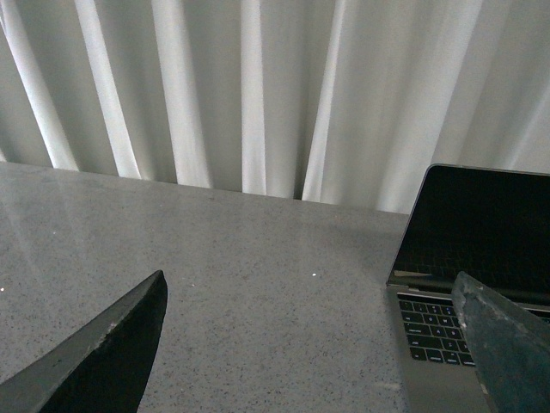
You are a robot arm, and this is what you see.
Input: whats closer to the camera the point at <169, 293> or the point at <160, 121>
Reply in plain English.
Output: The point at <169, 293> is nearer.
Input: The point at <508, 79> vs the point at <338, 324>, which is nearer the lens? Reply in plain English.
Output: The point at <338, 324>, it seems.
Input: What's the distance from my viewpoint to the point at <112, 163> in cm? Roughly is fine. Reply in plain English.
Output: Around 77 centimetres.
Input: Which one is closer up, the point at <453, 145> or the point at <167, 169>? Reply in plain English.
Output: The closer one is the point at <453, 145>.
